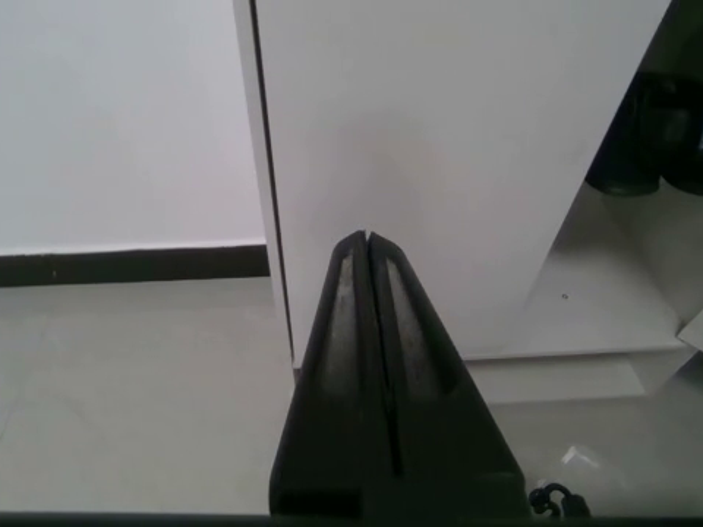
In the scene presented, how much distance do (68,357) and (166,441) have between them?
0.551 ft

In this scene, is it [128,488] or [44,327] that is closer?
[128,488]

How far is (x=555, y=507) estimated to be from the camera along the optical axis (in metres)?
0.48

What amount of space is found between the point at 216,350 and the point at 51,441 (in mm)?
196

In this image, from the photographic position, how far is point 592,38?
0.781 ft

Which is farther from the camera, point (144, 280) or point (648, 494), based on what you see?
point (144, 280)

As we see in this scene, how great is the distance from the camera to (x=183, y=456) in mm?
491

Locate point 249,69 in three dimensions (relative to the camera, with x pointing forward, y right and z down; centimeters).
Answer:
(22.8, -4.9, -9.3)

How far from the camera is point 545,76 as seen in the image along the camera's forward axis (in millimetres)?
250

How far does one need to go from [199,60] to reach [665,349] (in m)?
0.53

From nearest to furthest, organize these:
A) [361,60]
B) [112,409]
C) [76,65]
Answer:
[361,60] < [76,65] < [112,409]

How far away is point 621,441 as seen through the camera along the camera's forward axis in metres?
0.54

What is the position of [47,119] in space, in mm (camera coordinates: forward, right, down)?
(460, -304, -144)

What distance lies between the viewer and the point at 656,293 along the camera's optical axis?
0.51 meters

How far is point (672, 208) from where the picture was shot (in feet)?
1.60

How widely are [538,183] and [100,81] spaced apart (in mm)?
399

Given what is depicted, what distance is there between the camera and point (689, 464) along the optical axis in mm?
524

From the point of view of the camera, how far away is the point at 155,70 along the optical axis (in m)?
0.44

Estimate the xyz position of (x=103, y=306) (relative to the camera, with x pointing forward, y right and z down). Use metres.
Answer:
(0.593, -0.318, 0.055)

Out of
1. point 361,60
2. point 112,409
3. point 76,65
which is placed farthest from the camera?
point 112,409

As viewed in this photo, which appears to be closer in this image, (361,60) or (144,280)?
(361,60)

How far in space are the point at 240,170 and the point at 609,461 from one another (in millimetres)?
509

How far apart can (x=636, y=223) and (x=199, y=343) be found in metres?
0.52
